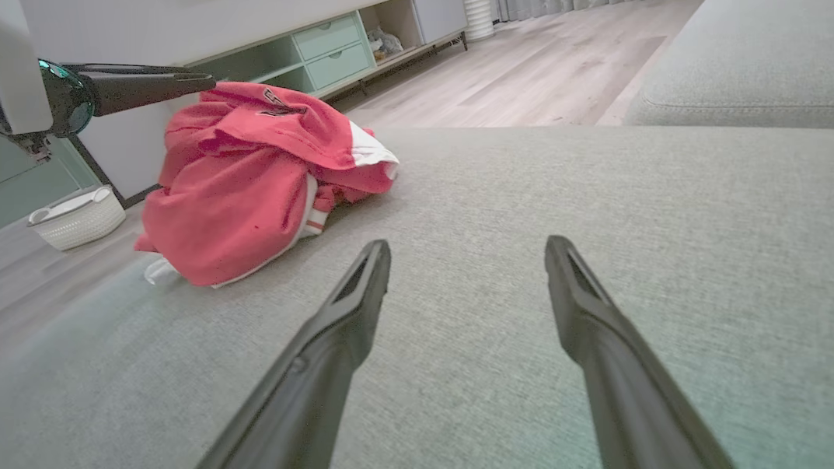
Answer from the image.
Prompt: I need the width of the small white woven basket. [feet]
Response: 0.7

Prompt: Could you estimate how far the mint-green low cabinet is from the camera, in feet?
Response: 6.8

